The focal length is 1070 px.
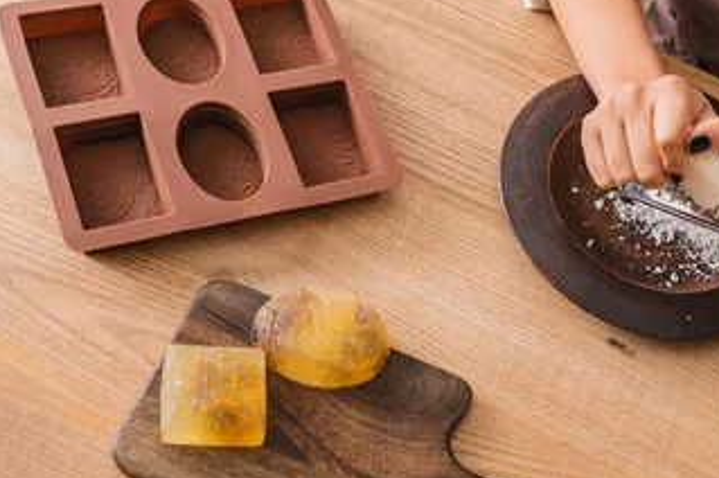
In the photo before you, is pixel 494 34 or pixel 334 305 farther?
pixel 494 34

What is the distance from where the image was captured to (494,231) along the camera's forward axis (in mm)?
993

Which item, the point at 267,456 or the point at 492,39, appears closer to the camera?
the point at 267,456

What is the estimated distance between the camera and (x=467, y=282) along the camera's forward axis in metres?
0.96

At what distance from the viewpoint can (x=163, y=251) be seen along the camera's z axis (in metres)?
0.94

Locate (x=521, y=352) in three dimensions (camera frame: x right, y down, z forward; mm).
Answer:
(143, 100, 932)

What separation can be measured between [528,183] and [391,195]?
0.13 meters

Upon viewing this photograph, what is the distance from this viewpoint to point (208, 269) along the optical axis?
941 millimetres

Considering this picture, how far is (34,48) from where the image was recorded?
1.02 m

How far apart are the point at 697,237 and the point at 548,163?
0.52ft

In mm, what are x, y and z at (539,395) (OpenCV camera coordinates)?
(157, 136, 914)

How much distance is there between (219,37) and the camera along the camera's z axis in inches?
40.6

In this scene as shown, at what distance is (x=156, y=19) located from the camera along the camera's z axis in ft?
3.49

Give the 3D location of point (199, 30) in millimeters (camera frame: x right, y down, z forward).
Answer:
(-155, -203, 1070)

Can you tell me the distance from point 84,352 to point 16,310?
0.07m

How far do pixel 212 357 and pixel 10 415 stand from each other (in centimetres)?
16

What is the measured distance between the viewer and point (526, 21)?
1135 mm

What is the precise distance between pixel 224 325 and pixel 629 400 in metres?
0.36

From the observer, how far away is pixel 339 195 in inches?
38.0

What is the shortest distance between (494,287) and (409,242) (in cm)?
9
